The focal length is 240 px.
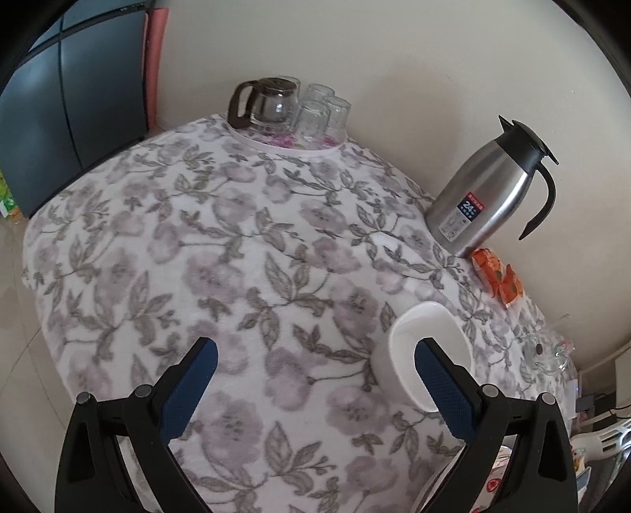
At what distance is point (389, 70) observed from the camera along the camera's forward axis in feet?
1.23

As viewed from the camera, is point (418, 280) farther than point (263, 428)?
Yes

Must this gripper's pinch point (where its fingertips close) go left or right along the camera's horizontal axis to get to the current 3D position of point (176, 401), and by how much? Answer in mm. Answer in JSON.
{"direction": "left", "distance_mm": 49}

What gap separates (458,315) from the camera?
0.32m

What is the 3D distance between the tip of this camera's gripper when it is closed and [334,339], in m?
0.14

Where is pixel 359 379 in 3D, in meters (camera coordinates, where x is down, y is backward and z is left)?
(0.116, -0.241, -0.049)

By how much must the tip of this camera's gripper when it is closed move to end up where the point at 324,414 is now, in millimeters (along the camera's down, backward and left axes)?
(108, -82, -10)

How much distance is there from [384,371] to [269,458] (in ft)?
0.46

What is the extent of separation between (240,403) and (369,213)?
1.080 feet

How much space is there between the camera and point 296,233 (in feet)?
1.04

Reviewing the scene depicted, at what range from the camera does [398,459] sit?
198 millimetres

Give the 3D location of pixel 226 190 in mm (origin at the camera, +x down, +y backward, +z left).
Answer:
(-120, -328, 130)

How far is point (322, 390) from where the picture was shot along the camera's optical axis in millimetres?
226

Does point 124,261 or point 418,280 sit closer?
point 124,261

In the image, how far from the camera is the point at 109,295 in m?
0.20

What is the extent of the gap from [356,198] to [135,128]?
4.225 feet

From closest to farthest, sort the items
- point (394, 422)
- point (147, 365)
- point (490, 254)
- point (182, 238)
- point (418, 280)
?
point (147, 365), point (394, 422), point (182, 238), point (418, 280), point (490, 254)

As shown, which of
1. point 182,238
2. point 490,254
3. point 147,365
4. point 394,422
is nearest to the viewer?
point 147,365

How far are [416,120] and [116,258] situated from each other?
0.60 metres

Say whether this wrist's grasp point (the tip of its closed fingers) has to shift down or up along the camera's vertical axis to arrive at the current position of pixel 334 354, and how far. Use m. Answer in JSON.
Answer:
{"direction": "down", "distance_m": 0.055}

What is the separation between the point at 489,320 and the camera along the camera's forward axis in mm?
336

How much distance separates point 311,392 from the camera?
0.22 meters

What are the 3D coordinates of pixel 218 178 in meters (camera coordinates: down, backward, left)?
(-0.144, -0.335, 0.149)

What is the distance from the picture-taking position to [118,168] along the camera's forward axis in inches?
11.60

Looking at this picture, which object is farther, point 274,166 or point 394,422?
point 274,166

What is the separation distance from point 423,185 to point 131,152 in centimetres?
63.6

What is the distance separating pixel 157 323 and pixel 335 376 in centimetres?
19.5
